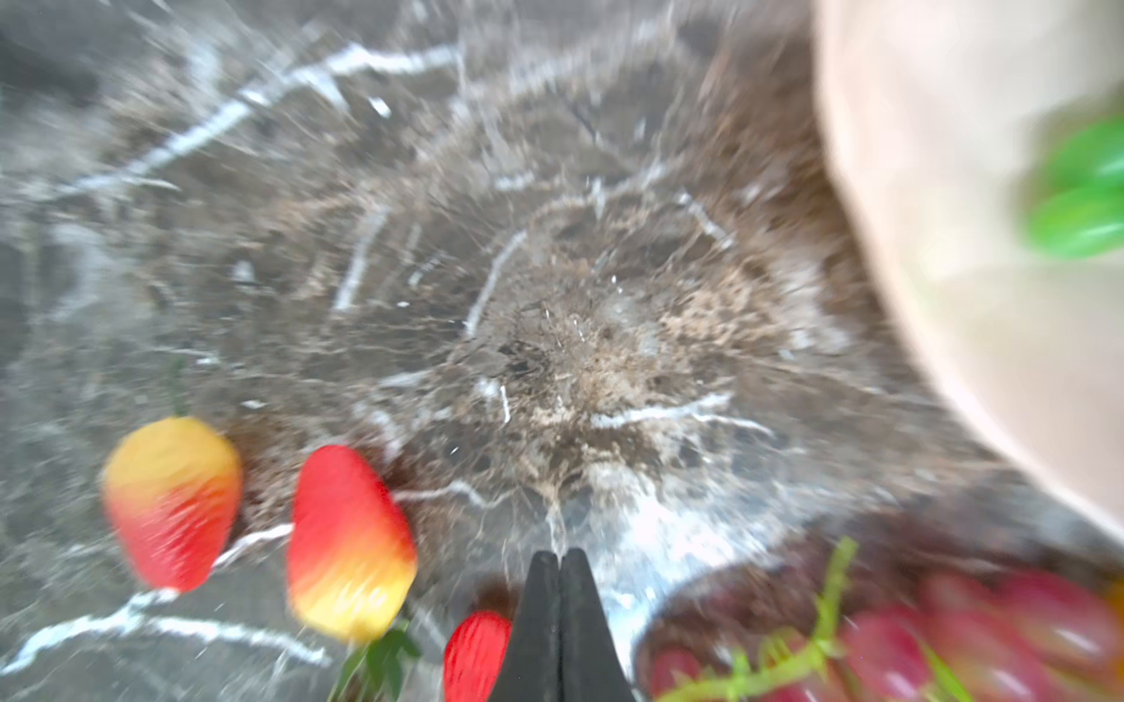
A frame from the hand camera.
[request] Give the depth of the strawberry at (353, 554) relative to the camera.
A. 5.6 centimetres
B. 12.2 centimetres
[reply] B. 12.2 centimetres
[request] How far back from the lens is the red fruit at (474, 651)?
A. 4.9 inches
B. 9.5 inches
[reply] A. 4.9 inches
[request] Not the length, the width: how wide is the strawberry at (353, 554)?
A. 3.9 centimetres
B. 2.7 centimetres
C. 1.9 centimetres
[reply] A. 3.9 centimetres
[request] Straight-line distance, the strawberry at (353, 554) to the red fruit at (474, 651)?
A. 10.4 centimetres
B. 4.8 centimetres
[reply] B. 4.8 centimetres
